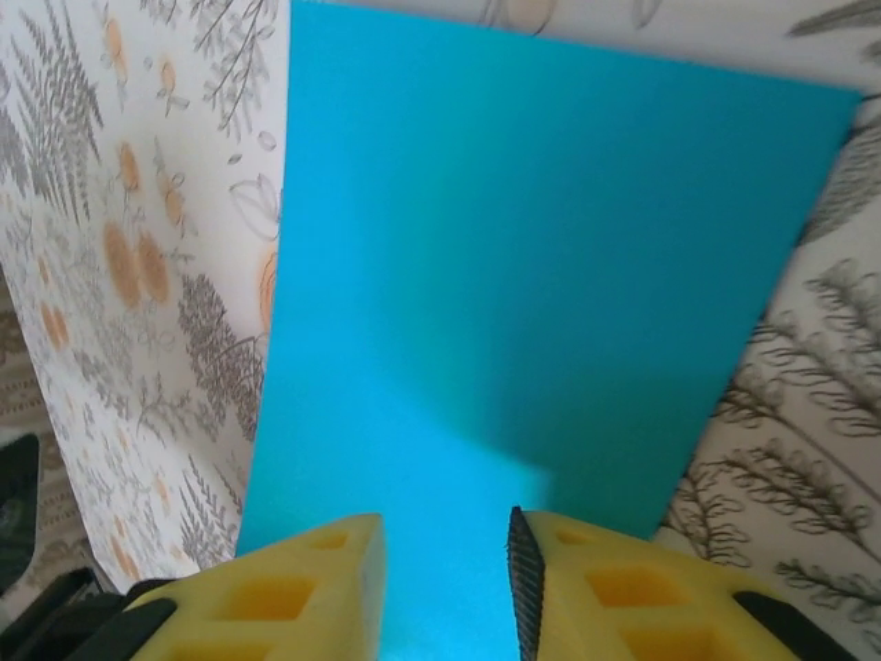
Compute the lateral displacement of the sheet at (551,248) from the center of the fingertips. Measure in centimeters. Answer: 1.6 cm right
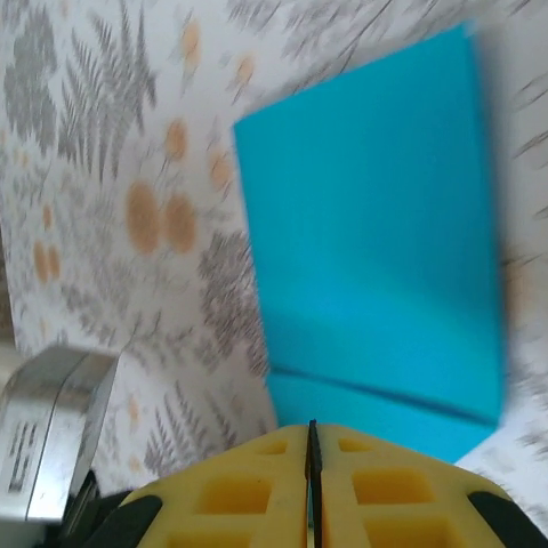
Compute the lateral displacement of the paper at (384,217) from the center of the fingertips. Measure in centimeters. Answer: 2.1 cm right
